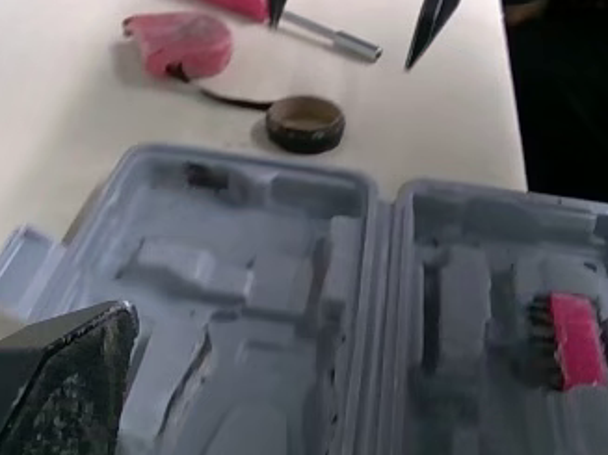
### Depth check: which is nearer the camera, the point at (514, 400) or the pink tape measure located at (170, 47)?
The point at (514, 400), it seems.

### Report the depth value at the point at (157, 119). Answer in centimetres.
The point at (157, 119) sits about 39.3 centimetres away.

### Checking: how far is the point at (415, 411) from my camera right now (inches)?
9.6 inches from the camera.

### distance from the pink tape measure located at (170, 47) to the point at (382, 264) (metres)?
0.211 metres or so.

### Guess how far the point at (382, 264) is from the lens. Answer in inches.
11.5 inches from the camera.

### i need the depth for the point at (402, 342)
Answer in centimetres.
That's 26.1 centimetres.

